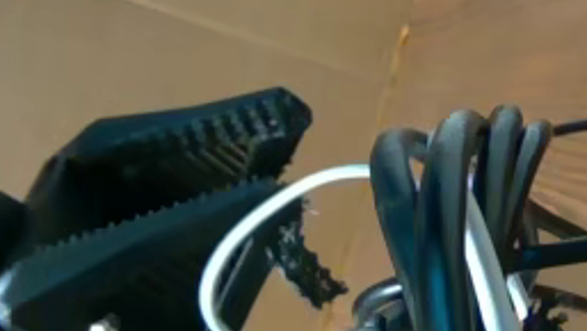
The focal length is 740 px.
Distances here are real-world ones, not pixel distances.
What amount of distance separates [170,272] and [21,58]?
2.459 feet

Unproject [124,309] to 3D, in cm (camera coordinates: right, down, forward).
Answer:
(-4.3, 3.8, 21.1)

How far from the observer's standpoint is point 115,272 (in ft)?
0.676

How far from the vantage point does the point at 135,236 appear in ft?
0.674

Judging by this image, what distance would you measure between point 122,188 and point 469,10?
0.637 meters

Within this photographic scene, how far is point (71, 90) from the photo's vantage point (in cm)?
90.9

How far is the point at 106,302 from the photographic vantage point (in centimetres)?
20.9

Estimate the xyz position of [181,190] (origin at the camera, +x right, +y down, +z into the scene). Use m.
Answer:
(-0.036, 0.008, 0.263)

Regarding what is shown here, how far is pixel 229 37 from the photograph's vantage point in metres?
0.944

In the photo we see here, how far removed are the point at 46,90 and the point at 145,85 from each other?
0.104 m

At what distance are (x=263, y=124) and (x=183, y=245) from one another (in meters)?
0.055

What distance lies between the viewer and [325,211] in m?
0.974

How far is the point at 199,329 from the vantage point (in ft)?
0.725

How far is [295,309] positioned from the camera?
3.171ft

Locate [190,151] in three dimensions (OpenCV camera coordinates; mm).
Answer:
(-32, -5, 254)

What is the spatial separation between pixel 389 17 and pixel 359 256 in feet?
1.051

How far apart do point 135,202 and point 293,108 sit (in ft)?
0.213

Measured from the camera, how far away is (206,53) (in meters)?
0.938
